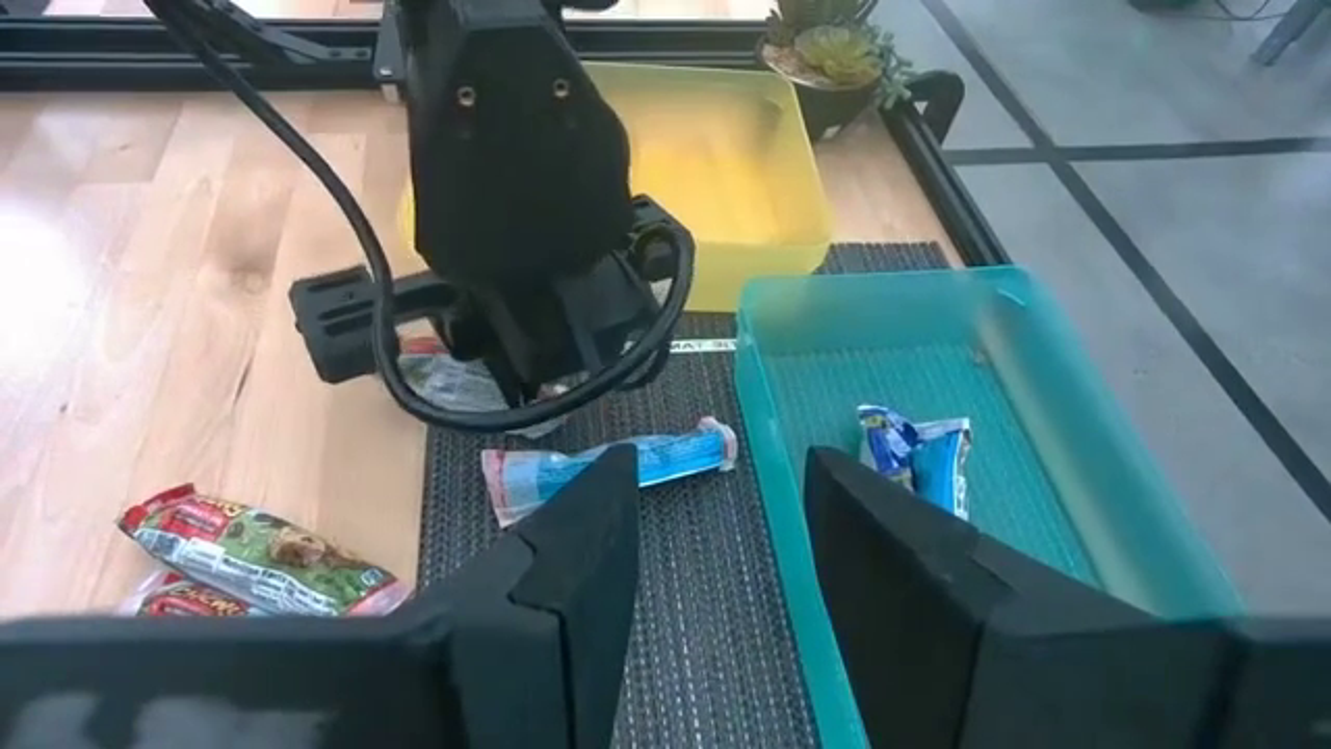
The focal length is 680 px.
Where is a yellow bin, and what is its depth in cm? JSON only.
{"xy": [718, 142], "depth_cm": 54.0}
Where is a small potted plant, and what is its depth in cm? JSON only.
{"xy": [824, 48], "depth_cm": 51.8}
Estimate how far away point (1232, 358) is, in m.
1.65
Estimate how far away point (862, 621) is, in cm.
8.3
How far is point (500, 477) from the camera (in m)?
0.34
